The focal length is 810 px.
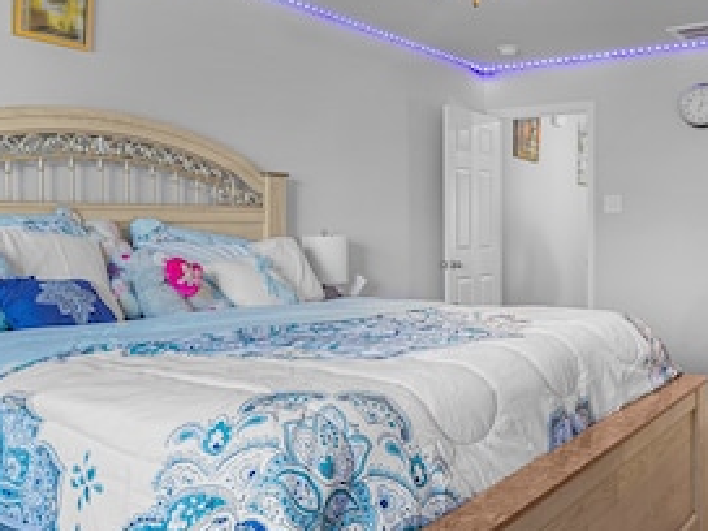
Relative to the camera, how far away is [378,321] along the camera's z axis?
2760 mm

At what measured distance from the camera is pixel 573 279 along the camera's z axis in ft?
24.0

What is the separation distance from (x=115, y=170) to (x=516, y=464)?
236 cm

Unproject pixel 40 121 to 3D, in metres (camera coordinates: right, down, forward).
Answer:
(-1.17, -0.56, 3.25)

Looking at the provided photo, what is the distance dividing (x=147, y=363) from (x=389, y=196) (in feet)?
10.5

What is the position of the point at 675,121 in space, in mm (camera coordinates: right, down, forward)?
(2178, -976, 5164)

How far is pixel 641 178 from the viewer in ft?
17.6

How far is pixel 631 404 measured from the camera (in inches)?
95.1

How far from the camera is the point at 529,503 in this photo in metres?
1.64

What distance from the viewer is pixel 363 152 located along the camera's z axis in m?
4.83

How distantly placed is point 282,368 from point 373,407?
379 millimetres

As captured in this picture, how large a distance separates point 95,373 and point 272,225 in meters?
2.32

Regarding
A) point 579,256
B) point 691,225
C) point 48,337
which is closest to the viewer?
point 48,337

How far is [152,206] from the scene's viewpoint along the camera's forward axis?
3.63m

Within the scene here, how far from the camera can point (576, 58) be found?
18.0 ft

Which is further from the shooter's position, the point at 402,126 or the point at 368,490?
the point at 402,126

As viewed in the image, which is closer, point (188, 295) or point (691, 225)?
point (188, 295)

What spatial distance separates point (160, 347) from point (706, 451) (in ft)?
6.15

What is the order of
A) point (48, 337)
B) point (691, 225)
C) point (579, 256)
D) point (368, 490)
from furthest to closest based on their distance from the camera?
point (579, 256) → point (691, 225) → point (48, 337) → point (368, 490)

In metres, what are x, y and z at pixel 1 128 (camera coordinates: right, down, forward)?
(-1.27, -0.51, 3.14)

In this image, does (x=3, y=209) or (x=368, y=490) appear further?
(x=3, y=209)

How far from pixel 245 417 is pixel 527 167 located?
638 cm

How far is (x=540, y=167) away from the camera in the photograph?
24.4 ft
